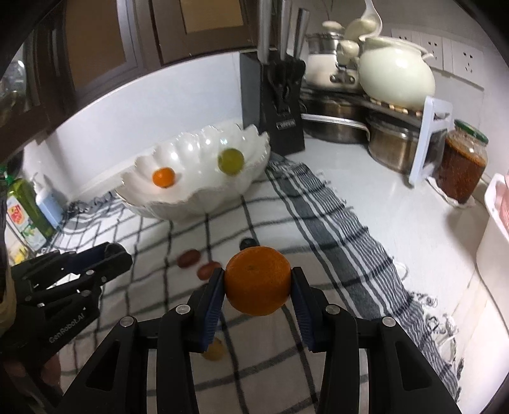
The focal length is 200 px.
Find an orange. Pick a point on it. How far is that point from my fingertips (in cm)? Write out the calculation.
Where the fingertips would meet: at (259, 273), depth: about 12.9 cm
Orange: at (257, 282), depth: about 10.5 cm
Forward = object depth - fingertip depth = 10.5 - 12.9 = -2.4 cm
Right of the fingertips: about -0.1 cm
Down from the fingertips: about -0.2 cm
Distance = sqrt(forward^2 + right^2 + down^2) = sqrt((-2.4)^2 + (-0.1)^2 + (-0.2)^2) = 2.4 cm
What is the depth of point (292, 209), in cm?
27.4
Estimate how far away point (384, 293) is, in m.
0.162
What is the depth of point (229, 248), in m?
0.239
